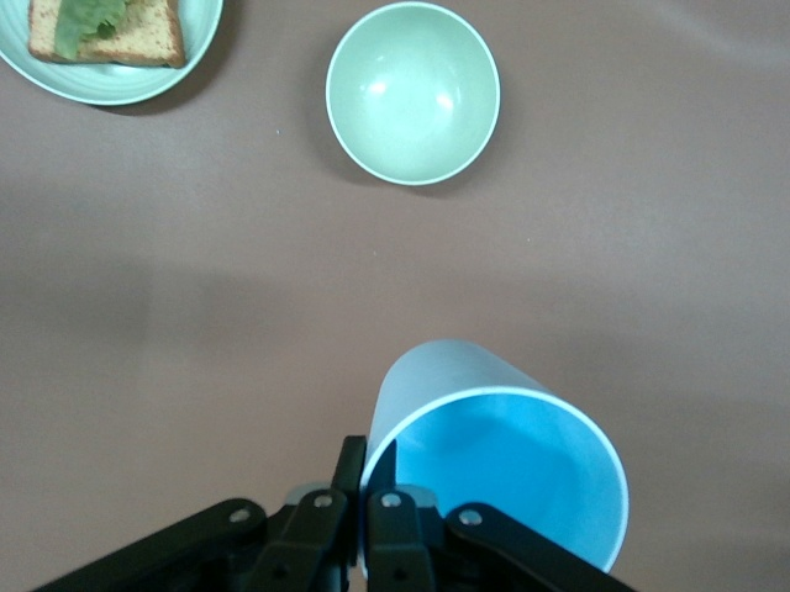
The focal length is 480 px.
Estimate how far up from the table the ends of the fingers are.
The drop is 29.0 cm.
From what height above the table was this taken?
It's 44.0 cm up.
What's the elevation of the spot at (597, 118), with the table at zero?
Its height is 0.0 cm.
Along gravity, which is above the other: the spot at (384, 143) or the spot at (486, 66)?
It's the spot at (486, 66).
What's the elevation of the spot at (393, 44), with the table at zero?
It's 2.4 cm up.
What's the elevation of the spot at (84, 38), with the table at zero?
Its height is 3.2 cm.
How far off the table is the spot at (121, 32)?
Its height is 2.4 cm.
